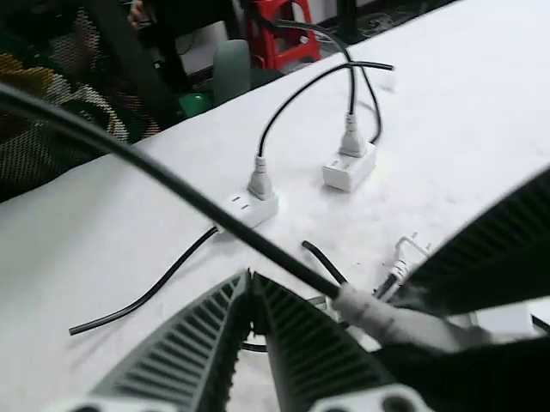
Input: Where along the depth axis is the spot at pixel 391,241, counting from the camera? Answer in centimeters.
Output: 28.3 cm
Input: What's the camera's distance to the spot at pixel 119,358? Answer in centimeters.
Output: 26.7 cm
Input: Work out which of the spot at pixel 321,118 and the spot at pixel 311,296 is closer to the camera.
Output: the spot at pixel 311,296
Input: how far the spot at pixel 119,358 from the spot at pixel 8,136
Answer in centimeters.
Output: 29.1 cm
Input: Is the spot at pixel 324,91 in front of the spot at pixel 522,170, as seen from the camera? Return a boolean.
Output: false
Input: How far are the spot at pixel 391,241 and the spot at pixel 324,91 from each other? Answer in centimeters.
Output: 23.9 cm
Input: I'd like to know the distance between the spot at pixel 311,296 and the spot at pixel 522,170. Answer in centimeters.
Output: 19.3 cm
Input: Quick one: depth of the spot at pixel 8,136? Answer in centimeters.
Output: 41.3 cm
